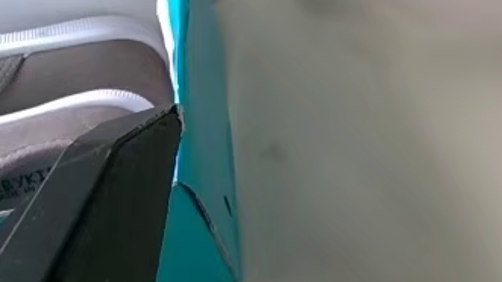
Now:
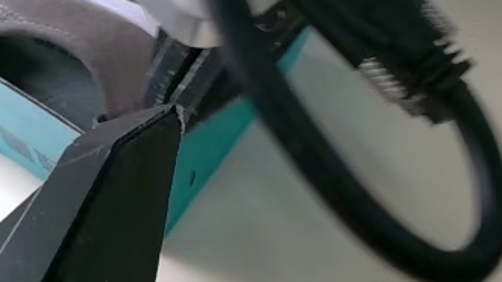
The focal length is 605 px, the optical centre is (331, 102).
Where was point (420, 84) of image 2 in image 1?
moved
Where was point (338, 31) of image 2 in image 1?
moved
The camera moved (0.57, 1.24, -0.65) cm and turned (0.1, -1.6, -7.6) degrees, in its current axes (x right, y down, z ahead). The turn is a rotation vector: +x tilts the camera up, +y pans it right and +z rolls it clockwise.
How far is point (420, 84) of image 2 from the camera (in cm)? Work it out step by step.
Match in image 1: it moved, so can't triangulate
Depth: about 10.7 cm
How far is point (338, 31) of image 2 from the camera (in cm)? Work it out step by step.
Match in image 1: it moved, so can't triangulate
Depth: about 10.3 cm
